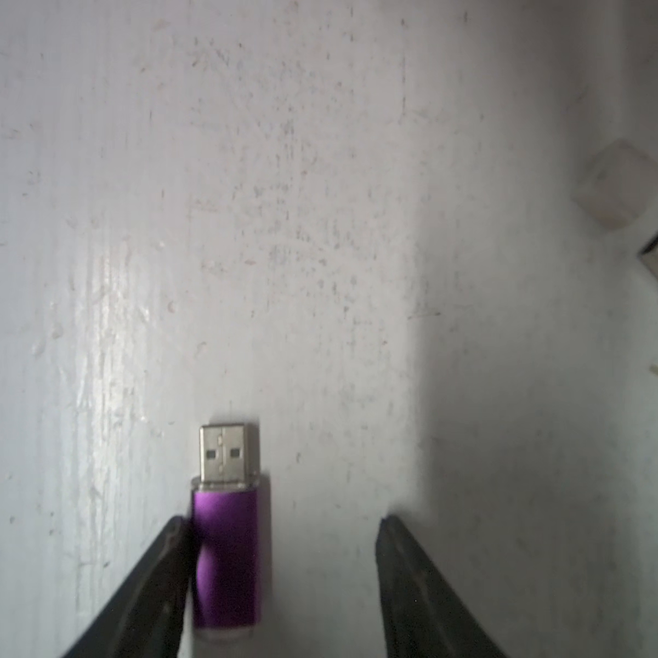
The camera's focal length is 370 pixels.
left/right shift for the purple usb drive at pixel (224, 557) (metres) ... 0.016 left
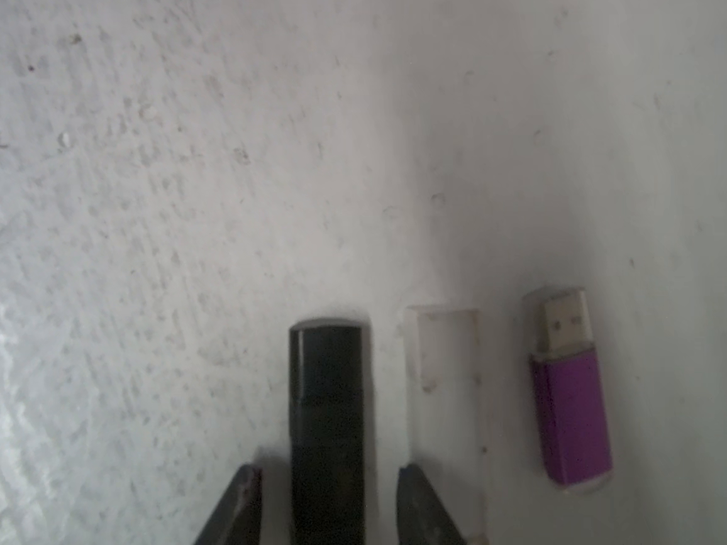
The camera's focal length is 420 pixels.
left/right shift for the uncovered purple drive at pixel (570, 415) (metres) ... 0.062 right
